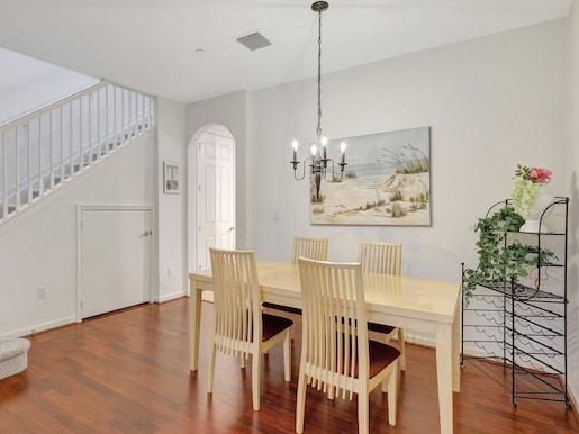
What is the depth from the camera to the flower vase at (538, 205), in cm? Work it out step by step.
Opposite edges: (540, 184), (534, 233)
Physical span across the line of sight ~ 33.2 cm
Apparent span = sqrt((540 - 534)**2 + (233 - 184)**2) = 49 px
Focal length ~ 350 px
Depth = focal length * physical span / apparent span = 350 * 33.2 / 49 = 237.1 cm
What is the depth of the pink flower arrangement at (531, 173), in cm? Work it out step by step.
Opposite edges: (514, 172), (552, 177)
Physical span across the line of sight ~ 24.6 cm
Apparent span = sqrt((552 - 514)**2 + (177 - 172)**2) = 38 px
Depth = focal length * physical span / apparent span = 350 * 24.6 / 38 = 226.6 cm
